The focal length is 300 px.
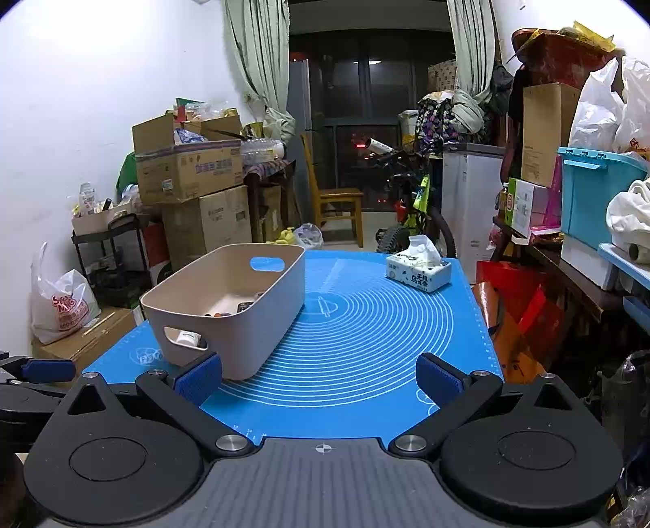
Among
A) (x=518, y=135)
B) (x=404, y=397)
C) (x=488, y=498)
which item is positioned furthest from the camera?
(x=518, y=135)

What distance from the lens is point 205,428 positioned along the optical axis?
0.202 ft

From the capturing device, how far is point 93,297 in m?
1.059

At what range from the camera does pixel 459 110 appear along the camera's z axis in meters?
1.695

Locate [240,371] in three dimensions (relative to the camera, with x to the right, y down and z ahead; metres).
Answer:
(-0.116, 0.119, 0.404)

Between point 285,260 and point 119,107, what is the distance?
158.4 cm

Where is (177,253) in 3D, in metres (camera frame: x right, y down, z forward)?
(-0.682, -0.151, 1.299)

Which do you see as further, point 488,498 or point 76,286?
point 76,286

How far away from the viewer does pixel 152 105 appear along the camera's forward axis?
58.24 inches

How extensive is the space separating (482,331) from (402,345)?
161 millimetres

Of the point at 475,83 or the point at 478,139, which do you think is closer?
the point at 475,83

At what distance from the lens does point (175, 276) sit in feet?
1.647

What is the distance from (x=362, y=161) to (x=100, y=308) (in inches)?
118.69

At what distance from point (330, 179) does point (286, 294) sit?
311.8 centimetres

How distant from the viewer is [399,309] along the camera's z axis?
59.3 centimetres

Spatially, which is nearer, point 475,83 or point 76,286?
point 76,286

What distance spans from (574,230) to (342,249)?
1848 millimetres

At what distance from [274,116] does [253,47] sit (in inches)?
27.68

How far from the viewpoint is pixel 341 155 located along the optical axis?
10.641 ft

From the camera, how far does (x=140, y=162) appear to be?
104.4 cm

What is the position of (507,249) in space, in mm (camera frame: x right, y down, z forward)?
(885, -174, 1270)

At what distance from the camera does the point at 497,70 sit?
4.895ft

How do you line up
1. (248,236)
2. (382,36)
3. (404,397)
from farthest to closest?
1. (382,36)
2. (248,236)
3. (404,397)
